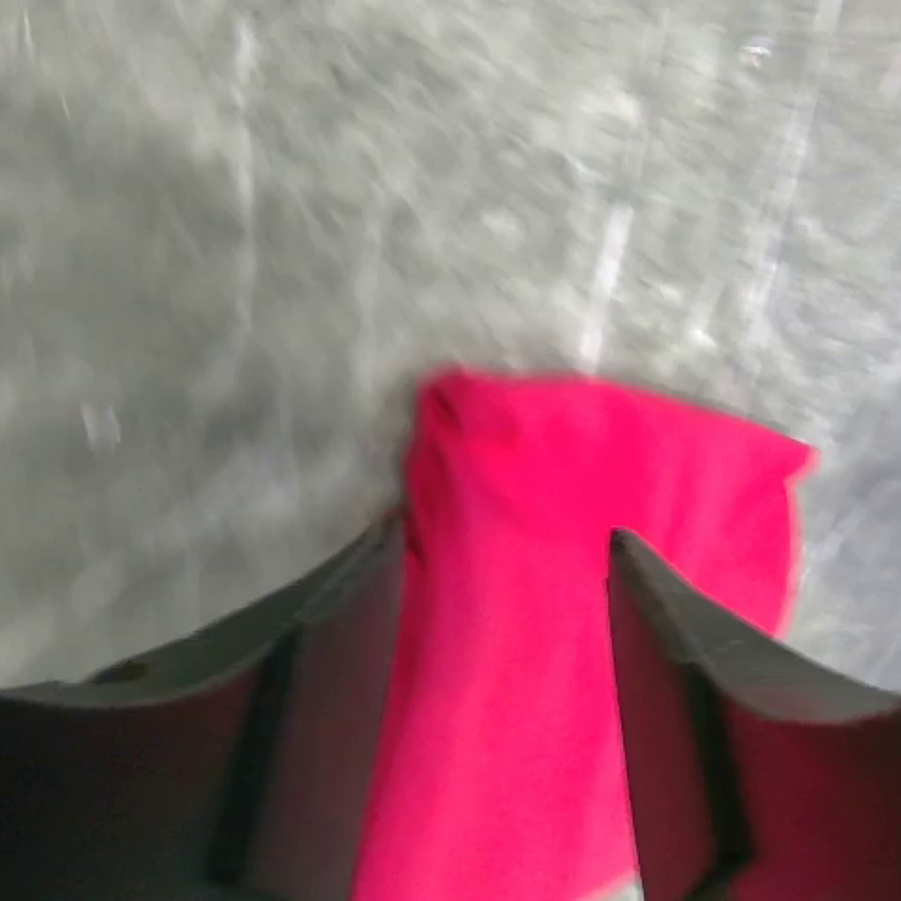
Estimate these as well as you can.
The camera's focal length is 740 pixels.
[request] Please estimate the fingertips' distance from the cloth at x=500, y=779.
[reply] 0.141 m
